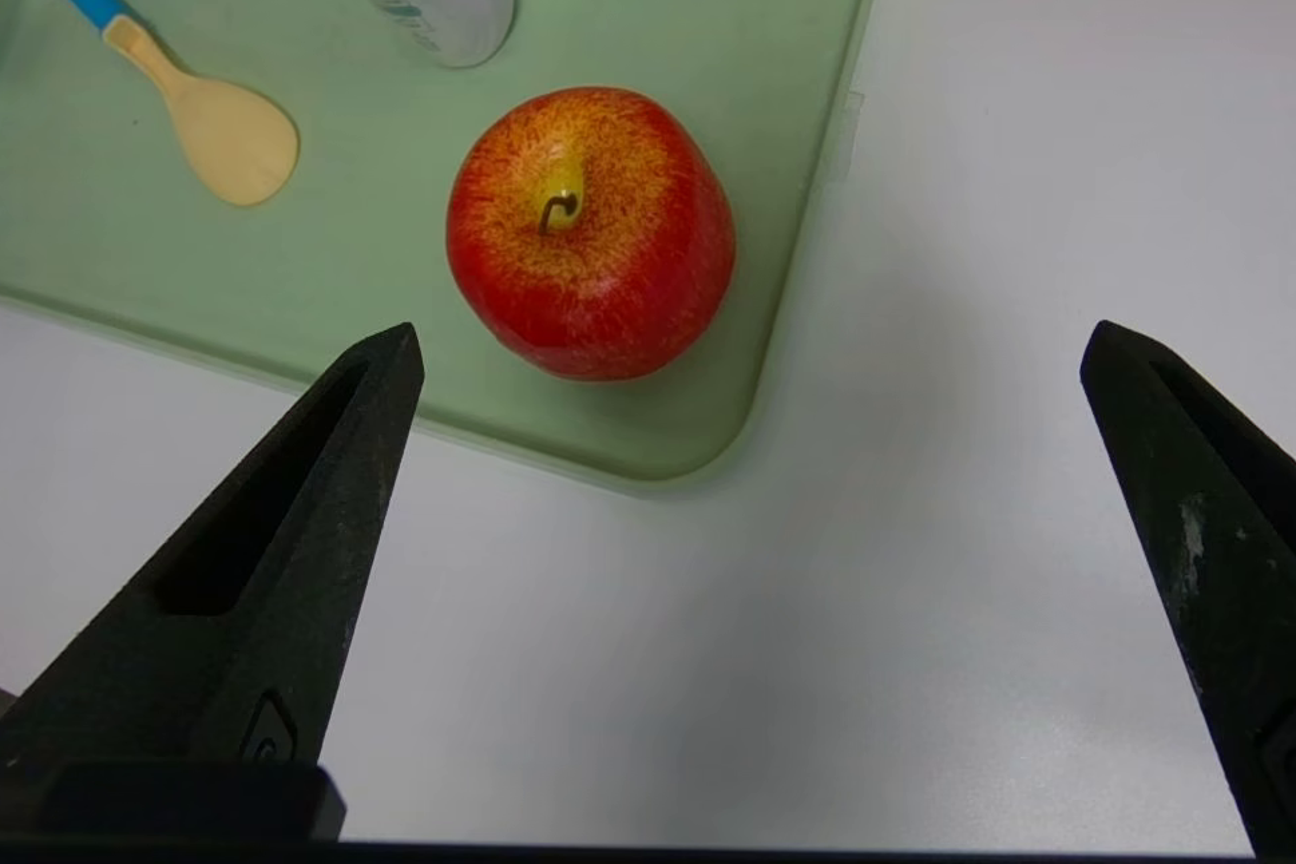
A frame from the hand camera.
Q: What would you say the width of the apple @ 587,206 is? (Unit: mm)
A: approx. 71 mm
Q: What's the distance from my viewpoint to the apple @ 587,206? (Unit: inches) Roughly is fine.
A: approx. 9 in
